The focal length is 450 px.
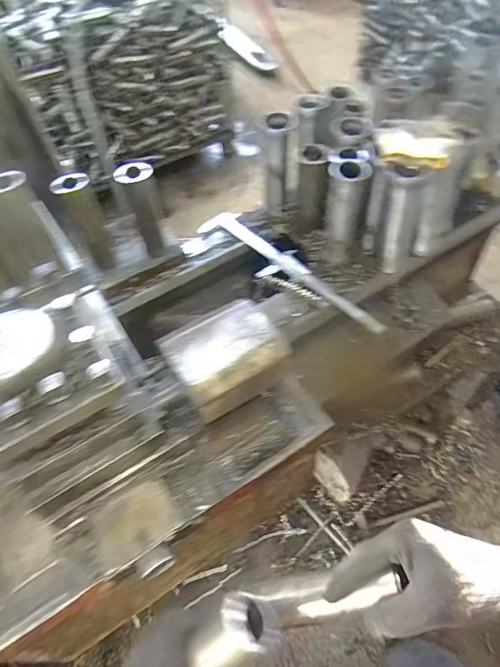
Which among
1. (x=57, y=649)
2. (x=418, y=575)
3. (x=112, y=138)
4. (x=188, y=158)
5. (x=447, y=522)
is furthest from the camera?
(x=188, y=158)

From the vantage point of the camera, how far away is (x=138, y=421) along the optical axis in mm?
527

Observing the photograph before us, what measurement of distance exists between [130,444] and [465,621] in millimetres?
366

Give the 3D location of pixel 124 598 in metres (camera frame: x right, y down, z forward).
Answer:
(-0.173, 0.364, 0.619)

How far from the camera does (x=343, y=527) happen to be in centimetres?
131.2

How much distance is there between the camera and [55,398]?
16.88 inches

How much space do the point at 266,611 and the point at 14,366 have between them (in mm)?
317

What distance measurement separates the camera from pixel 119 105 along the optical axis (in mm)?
1953

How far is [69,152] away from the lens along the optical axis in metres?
1.923

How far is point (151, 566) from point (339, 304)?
0.456 meters

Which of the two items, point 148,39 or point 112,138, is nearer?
point 148,39

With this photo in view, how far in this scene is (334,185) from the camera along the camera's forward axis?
673 mm

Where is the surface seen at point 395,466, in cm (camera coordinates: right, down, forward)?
(44.1, 40.3, 136.2)

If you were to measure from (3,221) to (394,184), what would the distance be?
1.855 feet

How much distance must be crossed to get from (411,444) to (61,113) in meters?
1.802

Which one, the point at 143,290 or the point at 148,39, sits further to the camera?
the point at 148,39

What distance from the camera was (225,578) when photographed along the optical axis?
1259 mm

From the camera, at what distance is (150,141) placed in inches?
83.89

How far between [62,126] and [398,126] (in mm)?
1590

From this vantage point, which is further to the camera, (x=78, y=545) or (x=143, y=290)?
(x=143, y=290)

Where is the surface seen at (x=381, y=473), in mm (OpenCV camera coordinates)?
(390, 417, 1336)

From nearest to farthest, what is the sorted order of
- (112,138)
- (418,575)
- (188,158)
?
1. (418,575)
2. (112,138)
3. (188,158)

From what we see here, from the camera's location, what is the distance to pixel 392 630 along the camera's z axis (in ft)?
1.170
